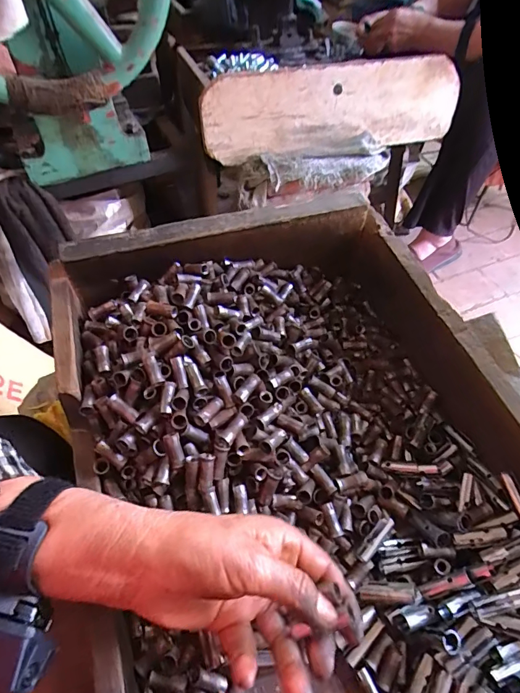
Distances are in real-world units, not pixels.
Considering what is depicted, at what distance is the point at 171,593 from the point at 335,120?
82.6cm

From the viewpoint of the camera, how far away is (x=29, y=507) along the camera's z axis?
25.3cm

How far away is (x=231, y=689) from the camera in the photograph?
0.29 metres

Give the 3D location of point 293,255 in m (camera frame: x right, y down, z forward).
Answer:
(0.035, -0.096, 0.450)

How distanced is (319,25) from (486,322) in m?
1.23

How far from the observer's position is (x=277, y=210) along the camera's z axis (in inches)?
16.15

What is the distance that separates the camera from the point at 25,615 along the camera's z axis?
9.39 inches

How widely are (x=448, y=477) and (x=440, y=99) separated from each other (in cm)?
78.2

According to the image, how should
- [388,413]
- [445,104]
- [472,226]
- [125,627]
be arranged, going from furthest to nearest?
[472,226]
[445,104]
[388,413]
[125,627]

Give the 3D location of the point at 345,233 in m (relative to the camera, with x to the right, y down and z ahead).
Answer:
(0.089, -0.118, 0.447)

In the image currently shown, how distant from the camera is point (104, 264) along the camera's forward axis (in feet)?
1.28

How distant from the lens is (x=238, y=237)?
0.41m

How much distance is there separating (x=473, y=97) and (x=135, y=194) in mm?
739

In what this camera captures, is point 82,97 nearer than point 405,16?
Yes

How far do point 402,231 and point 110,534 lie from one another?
1219mm

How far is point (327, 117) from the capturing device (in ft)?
2.62

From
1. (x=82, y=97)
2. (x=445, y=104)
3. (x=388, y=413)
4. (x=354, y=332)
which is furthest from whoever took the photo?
(x=445, y=104)

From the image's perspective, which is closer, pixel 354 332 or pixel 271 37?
pixel 354 332

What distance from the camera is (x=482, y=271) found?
116.8cm

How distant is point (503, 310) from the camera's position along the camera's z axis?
107.5 centimetres

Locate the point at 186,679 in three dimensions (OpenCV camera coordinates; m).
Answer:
(-0.049, 0.220, 0.284)

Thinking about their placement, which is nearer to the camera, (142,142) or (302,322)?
(302,322)

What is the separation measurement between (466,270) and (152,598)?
1170mm
